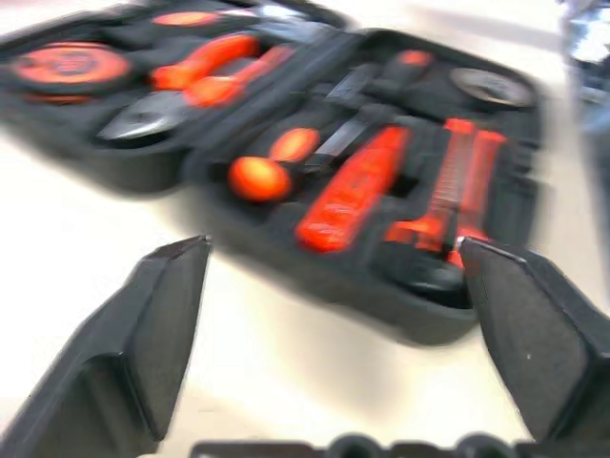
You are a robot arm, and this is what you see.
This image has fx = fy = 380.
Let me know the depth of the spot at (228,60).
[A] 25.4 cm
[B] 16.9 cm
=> [A]
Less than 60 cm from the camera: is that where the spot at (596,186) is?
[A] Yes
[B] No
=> [A]
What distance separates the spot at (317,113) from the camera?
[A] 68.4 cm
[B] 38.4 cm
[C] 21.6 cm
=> [C]
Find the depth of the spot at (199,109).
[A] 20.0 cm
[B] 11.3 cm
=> [A]
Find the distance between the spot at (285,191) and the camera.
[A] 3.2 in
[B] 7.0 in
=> [B]
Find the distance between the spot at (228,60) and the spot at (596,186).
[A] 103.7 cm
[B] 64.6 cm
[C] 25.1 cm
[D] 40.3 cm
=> [C]
